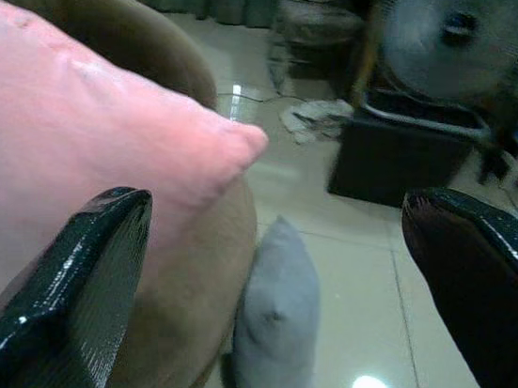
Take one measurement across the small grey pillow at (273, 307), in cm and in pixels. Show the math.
Physical size ≈ 12.8 cm
Opposite edges: (240, 304), (319, 313)
Size in the image = √((319 − 240)² + (313 − 304)²) = 80 px
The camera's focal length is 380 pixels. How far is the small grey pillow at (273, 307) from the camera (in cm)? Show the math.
Distance from the camera = focal length × physical size ÷ size in the image = 380 × 12.8 ÷ 80 = 60.8 cm
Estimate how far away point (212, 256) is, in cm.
62.0
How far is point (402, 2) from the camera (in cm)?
111.3
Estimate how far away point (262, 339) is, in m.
0.595
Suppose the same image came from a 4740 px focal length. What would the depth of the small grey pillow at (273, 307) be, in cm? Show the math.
Distance from the camera = focal length × physical size ÷ size in the image = 4740 × 12.8 ÷ 80 = 758.4 cm
